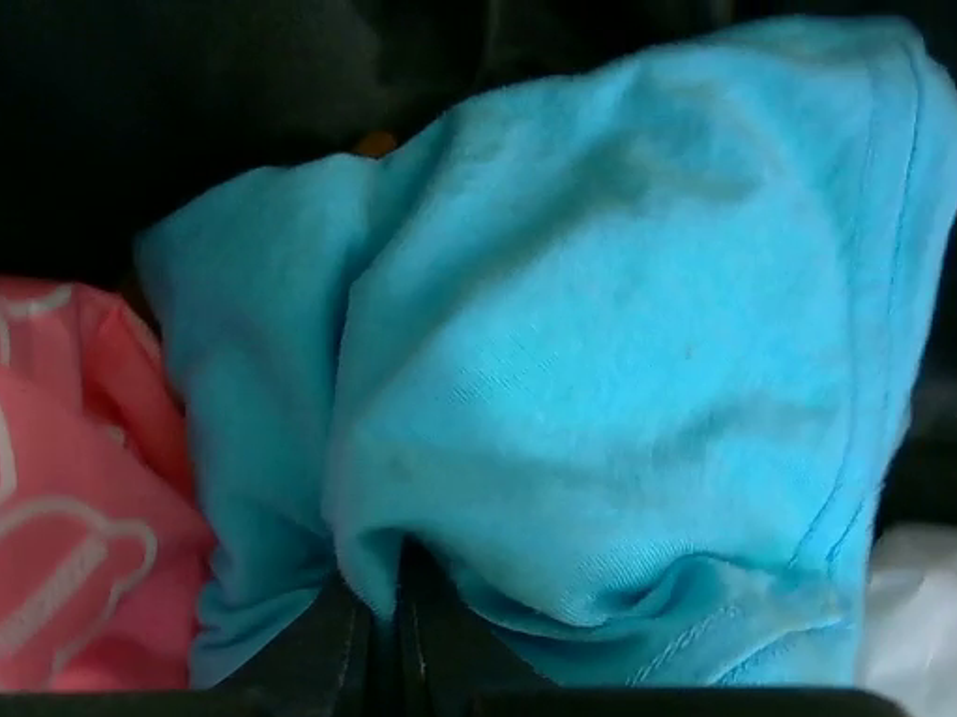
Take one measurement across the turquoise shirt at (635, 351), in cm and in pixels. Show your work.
True size ≈ 14.6 cm
Opposite edges: (167, 351), (922, 351)
Size in the image = 922 - 167 = 755 px
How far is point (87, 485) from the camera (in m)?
0.138
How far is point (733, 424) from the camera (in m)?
0.127
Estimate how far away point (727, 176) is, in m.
0.126
